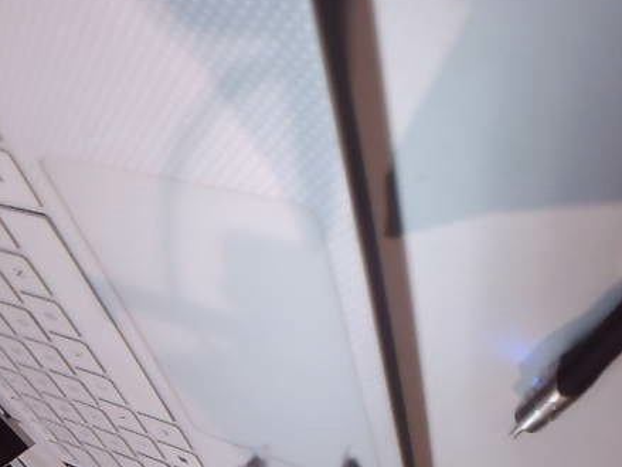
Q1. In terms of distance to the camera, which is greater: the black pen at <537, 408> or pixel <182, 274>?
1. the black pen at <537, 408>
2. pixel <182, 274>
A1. 2.

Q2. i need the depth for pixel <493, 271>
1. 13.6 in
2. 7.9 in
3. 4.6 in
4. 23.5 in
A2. 3.

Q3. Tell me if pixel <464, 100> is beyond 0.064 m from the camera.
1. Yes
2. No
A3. 1.

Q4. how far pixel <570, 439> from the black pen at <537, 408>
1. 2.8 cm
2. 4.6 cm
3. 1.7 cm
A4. 1.

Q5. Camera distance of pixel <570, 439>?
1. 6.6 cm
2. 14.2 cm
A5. 2.

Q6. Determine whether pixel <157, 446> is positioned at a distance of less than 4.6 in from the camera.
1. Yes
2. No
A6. 2.

